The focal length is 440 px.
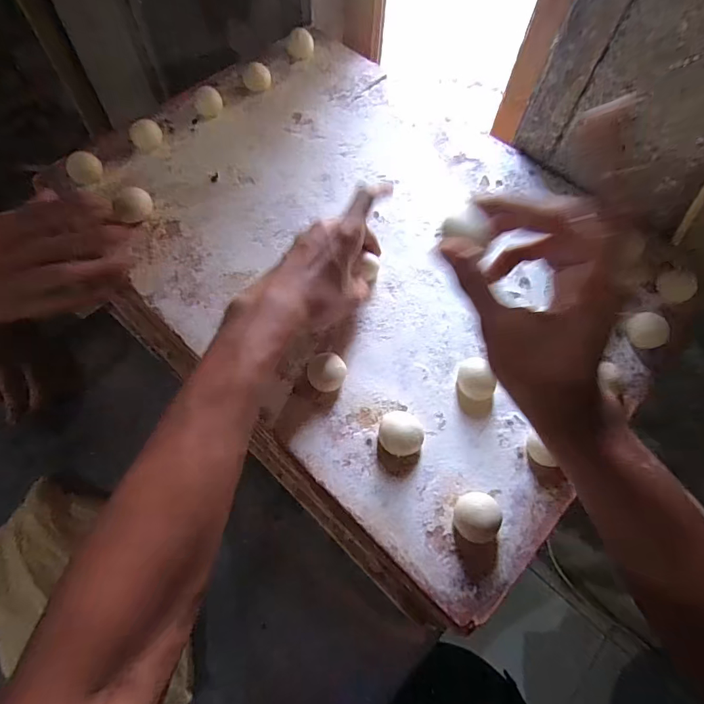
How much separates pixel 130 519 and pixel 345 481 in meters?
0.159

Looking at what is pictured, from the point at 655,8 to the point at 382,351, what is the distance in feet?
1.185

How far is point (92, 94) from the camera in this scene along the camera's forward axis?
133.3 centimetres

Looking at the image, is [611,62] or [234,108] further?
[234,108]

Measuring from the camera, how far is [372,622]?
1.824 ft

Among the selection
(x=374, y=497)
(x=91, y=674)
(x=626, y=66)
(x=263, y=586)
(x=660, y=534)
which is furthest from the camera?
(x=263, y=586)

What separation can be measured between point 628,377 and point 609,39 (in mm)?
305

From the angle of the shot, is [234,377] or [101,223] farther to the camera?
[101,223]

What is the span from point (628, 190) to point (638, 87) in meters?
0.096

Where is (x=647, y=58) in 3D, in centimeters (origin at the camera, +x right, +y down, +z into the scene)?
(25.9, -25.6, 38.1)

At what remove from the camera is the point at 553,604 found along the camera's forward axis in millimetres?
1178

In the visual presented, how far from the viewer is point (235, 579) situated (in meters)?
0.504

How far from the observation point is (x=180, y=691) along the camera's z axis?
44.5 centimetres

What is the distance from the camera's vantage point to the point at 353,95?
0.552 metres

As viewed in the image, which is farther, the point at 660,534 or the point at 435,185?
the point at 435,185

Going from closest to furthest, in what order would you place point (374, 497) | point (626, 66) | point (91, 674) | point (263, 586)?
point (91, 674) < point (374, 497) < point (626, 66) < point (263, 586)

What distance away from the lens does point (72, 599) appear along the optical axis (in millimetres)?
207

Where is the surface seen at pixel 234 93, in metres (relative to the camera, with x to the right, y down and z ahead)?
(-0.147, -0.321, 0.542)

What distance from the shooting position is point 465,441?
357 mm

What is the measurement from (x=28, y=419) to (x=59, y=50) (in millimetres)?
1220

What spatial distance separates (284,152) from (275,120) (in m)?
0.054

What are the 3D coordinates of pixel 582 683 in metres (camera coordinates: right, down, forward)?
(0.582, 0.836, 1.100)

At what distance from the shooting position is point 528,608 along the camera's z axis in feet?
3.960
